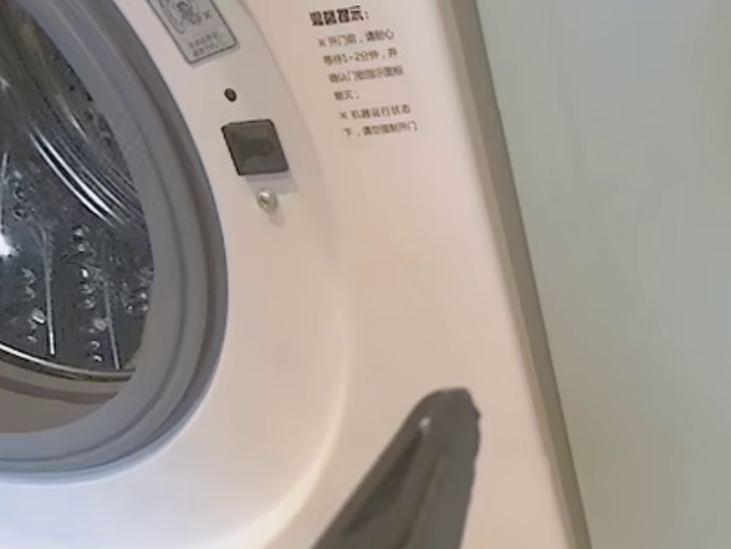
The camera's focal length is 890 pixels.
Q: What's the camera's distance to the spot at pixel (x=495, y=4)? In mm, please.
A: The camera is 298 mm from the spot at pixel (x=495, y=4).
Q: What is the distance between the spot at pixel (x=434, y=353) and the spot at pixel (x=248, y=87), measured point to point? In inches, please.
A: The distance is about 5.0 in.
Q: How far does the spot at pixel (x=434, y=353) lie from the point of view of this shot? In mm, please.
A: Approximately 379 mm.
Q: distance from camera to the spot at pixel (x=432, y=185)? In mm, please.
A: About 339 mm.
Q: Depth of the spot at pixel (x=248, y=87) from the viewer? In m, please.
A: Looks like 0.371 m.
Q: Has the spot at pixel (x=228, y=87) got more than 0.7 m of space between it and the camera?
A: nope
